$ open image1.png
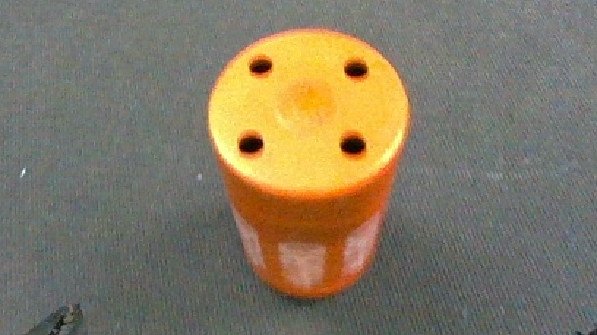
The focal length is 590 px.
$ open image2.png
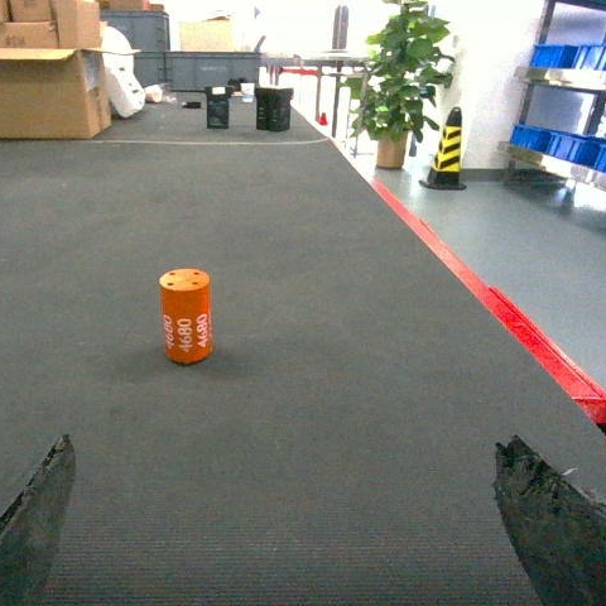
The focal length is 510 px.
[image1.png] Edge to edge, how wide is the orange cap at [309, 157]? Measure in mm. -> 41 millimeters or so.
